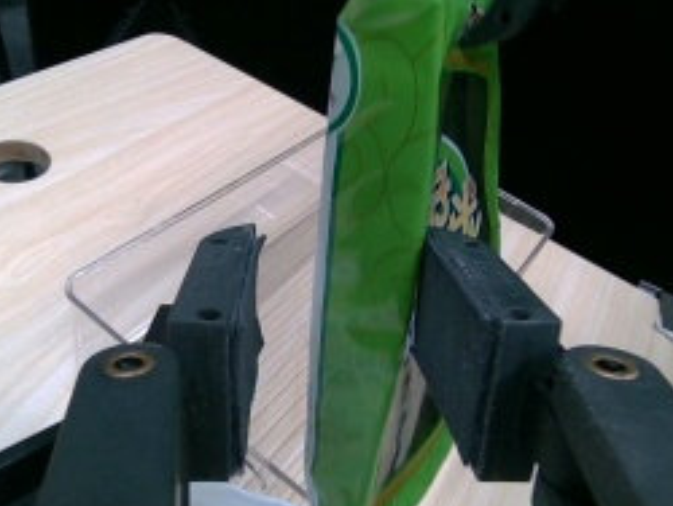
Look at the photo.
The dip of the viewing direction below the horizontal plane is 41 deg.
